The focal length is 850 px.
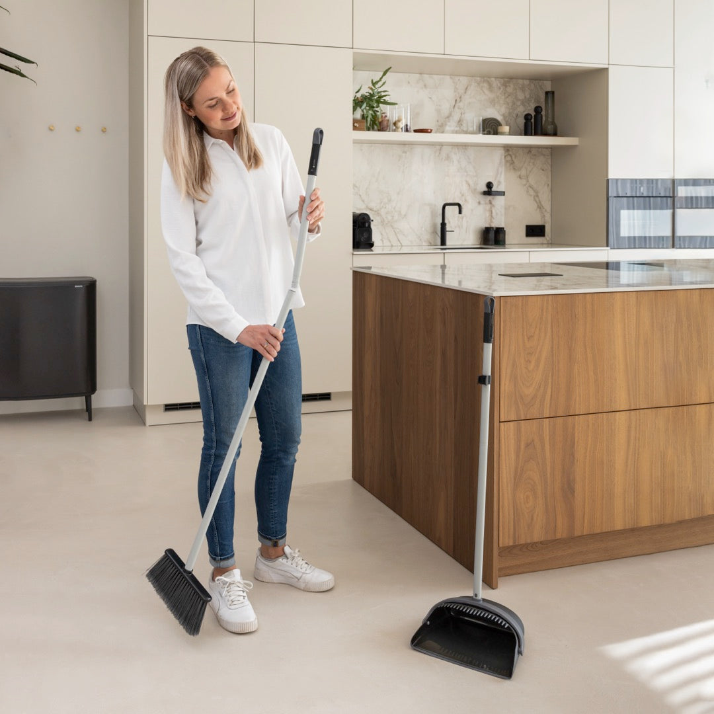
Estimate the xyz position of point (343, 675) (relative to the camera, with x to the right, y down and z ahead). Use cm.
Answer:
(-3, 71, 189)

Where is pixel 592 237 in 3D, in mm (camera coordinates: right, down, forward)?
(1441, -734, 5199)

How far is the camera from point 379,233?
5.23 m

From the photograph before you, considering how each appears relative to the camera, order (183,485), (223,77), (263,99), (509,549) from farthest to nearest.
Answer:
1. (263,99)
2. (183,485)
3. (509,549)
4. (223,77)

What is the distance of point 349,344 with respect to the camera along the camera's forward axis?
4602 mm

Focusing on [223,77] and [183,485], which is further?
[183,485]

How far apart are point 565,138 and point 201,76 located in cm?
370

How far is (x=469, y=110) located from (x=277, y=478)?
3.68 metres

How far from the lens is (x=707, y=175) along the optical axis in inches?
207

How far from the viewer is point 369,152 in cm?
516

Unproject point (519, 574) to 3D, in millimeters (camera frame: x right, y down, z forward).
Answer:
(463, 622, 2428)

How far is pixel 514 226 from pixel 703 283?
3.14 meters

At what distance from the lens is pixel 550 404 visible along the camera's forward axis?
2.35 meters

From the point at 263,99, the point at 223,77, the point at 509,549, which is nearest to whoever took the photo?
the point at 223,77

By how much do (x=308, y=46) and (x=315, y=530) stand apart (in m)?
2.67

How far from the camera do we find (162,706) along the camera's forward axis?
69.7 inches

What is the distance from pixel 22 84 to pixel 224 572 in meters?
3.31

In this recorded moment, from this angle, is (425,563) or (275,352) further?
(425,563)

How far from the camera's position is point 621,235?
511 centimetres

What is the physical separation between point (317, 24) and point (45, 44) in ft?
4.74

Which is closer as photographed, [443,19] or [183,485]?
[183,485]

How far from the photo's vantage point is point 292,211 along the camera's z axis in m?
2.23

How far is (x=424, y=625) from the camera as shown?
2057 mm
